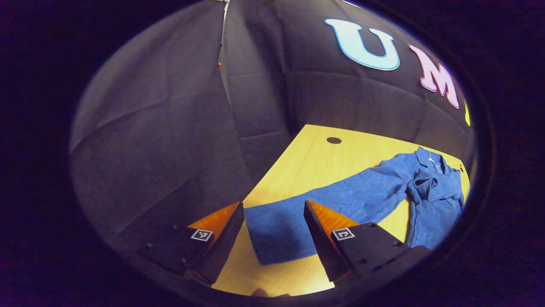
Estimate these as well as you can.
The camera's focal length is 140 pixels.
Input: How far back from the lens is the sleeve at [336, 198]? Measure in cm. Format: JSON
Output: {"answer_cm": 23.5}
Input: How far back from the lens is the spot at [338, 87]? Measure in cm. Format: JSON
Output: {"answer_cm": 44.4}
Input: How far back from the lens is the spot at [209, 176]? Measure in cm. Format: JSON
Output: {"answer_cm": 54.0}
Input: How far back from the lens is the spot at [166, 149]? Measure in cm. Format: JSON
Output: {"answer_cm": 36.3}
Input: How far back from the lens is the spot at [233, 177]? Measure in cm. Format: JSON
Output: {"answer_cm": 67.3}
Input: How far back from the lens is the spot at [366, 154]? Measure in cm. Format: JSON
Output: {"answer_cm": 36.4}
